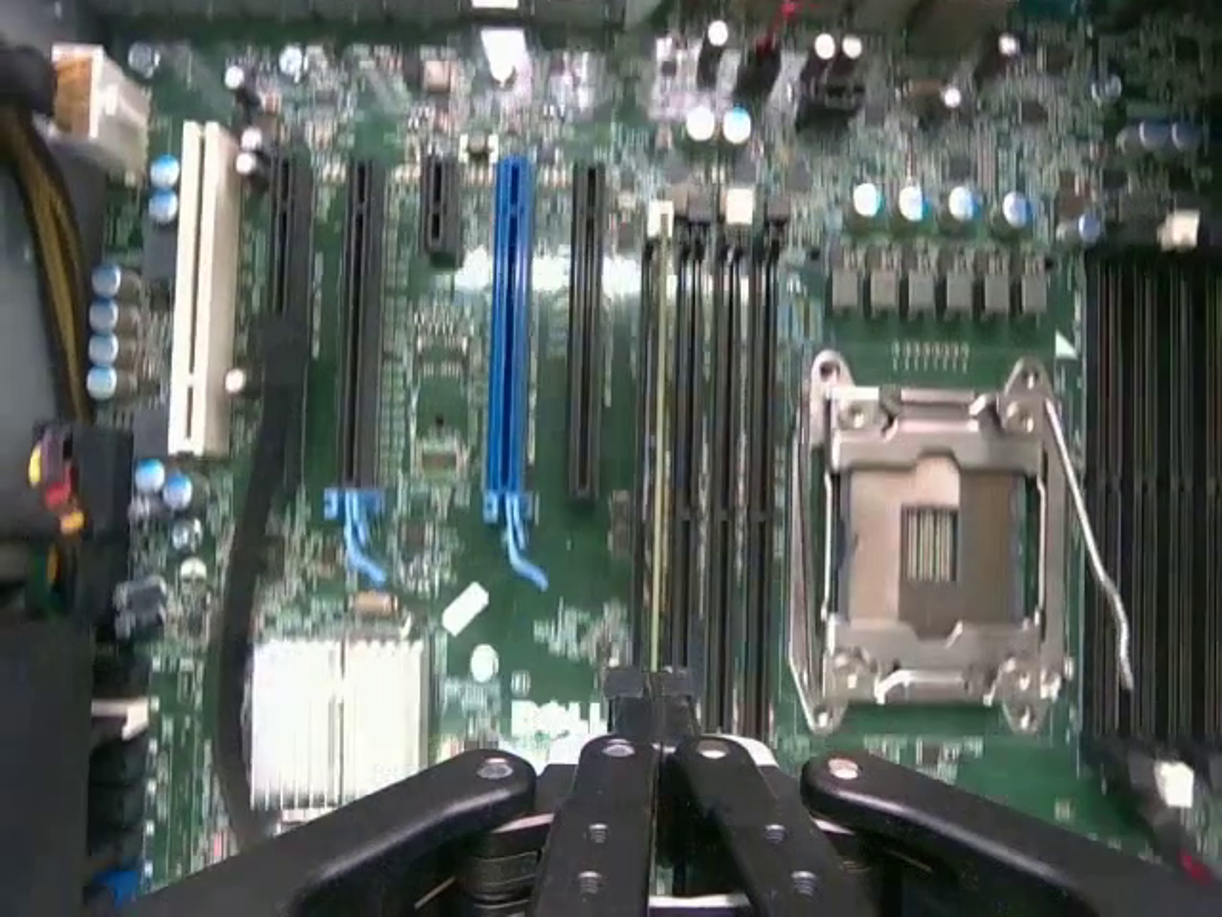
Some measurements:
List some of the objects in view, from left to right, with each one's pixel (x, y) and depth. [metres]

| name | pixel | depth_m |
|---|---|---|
| cylindrical capacitor | [102, 383] | 0.198 |
| cylindrical capacitor | [104, 316] | 0.199 |
| cylindrical capacitor | [104, 350] | 0.198 |
| cylindrical capacitor | [113, 281] | 0.199 |
| cylindrical capacitor | [149, 476] | 0.198 |
| cylindrical capacitor | [163, 207] | 0.199 |
| white expansion slot | [207, 266] | 0.193 |
| cylindrical capacitor | [237, 81] | 0.197 |
| black expansion slot | [367, 180] | 0.200 |
| black expansion slot | [440, 234] | 0.199 |
| black expansion slot | [585, 375] | 0.205 |
| black expansion slot | [694, 226] | 0.198 |
| cylindrical capacitor | [716, 35] | 0.199 |
| black memory slot | [722, 640] | 0.202 |
| green computer motherboard | [758, 367] | 0.206 |
| black expansion slot | [760, 633] | 0.203 |
| cylindrical capacitor | [863, 213] | 0.203 |
| cylindrical capacitor | [959, 213] | 0.202 |
| cylindrical capacitor | [1012, 216] | 0.202 |
| cylindrical capacitor | [1085, 230] | 0.203 |

